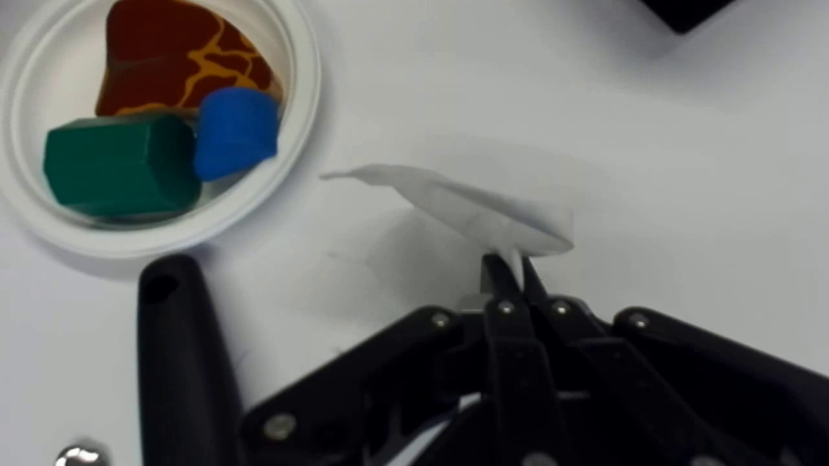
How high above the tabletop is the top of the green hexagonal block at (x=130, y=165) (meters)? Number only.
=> 0.040
